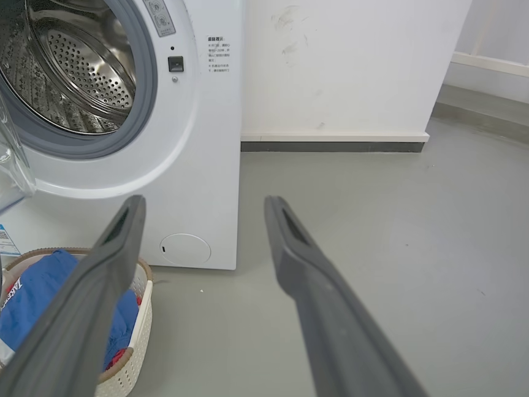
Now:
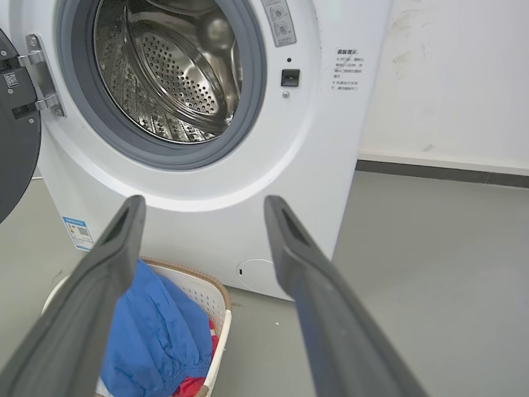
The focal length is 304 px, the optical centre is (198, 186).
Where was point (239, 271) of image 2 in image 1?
[162, 248]
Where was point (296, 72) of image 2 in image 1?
[180, 59]
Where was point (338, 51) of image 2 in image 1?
[208, 39]
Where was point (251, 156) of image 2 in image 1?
[154, 138]
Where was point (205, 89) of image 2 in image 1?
[118, 84]
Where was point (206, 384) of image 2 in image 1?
[130, 350]
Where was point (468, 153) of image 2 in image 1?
[352, 128]
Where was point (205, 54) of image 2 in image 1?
[112, 50]
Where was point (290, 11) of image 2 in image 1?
[166, 5]
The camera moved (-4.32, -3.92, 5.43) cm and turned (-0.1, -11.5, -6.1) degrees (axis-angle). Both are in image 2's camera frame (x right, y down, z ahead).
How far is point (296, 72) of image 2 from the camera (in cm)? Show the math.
Same point in image 1: (180, 59)
Lens distortion: small
With the camera's turn undone = (180, 59) rotated by (0.1, 11.5, 6.1) degrees = (255, 59)
Disparity in x = 255 - 296 = -41 px
Pixels from centre = 255 - 198 = 57 px
Depth = (focal length × move right - pixels from centre × move ahead) / disparity = (304 × (-4.32) - 57 × 5.43) / (-41) = (-1313.28 - 309.51) / (-41) = -1622.79 / (-41) = 39.6 cm
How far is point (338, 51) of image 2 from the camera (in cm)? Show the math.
Same point in image 1: (208, 39)
Lens distortion: small
With the camera's turn undone = (208, 39) rotated by (0.1, 11.5, 6.1) degrees = (287, 39)
Disparity in x = 287 - 338 = -51 px
Pixels from centre = 287 - 198 = 89 px
Depth = (focal length × move right - pixels from centre × move ahead) / disparity = (304 × (-4.32) - 89 × 5.43) / (-51) = (-1313.28 - 483.27) / (-51) = -1796.55 / (-51) = 35.2 cm
